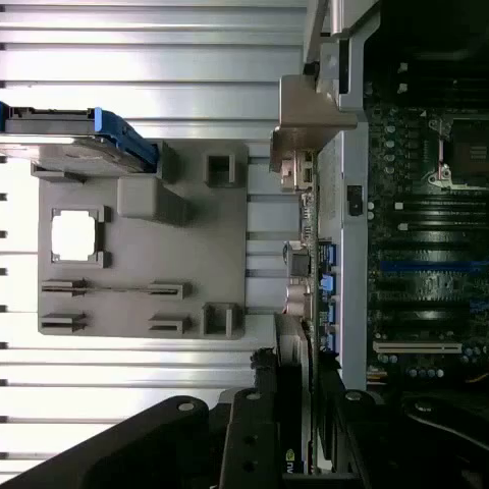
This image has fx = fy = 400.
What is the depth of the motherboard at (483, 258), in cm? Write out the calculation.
Actual size ≈ 29.6 cm
Edges: (481, 65), (485, 377)
Size in pixels = sqrt((485 - 481)^2 + (377 - 65)^2) = 312 px
Depth = focal length * actual size / size in pixels = 400 * 29.6 / 312 = 37.9 cm
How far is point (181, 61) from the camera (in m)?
0.397
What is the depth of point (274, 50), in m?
0.395
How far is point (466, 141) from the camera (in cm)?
37.6
